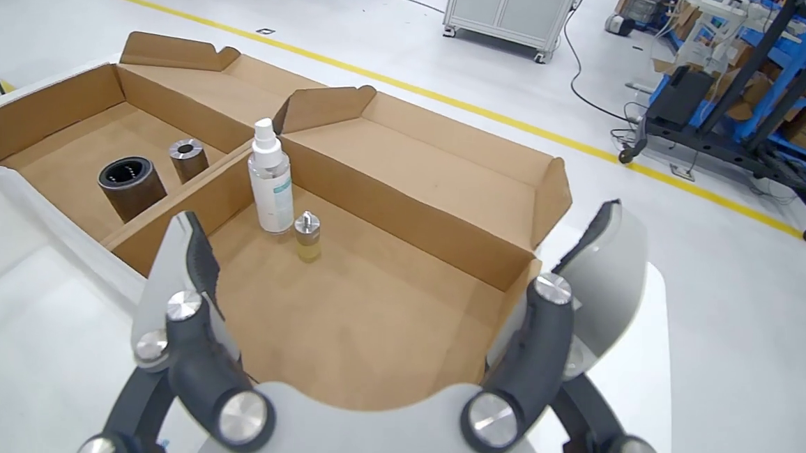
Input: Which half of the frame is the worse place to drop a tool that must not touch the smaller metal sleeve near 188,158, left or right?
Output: Left
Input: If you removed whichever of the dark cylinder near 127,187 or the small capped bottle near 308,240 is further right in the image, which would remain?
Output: The dark cylinder
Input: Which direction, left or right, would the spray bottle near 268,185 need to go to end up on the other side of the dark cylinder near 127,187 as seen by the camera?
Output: Left
